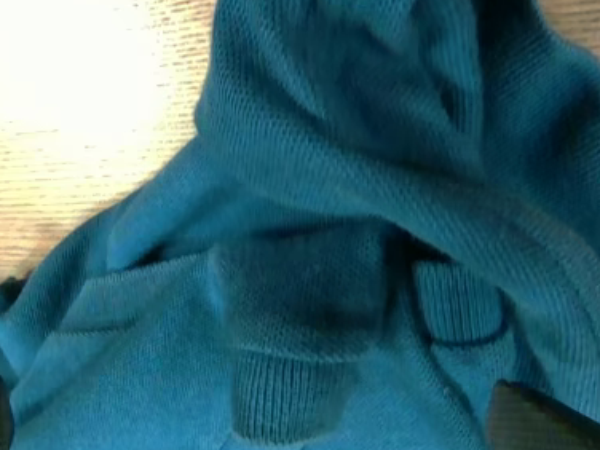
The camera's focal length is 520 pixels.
[INFO] range to the blue cloth at (394, 168): 4.8 in.
[INFO] the blue cloth at (394, 168) → the surface at (267, 366) length: 2.2 in.
[INFO] the surface at (576, 123) z-depth: 5.1 in.
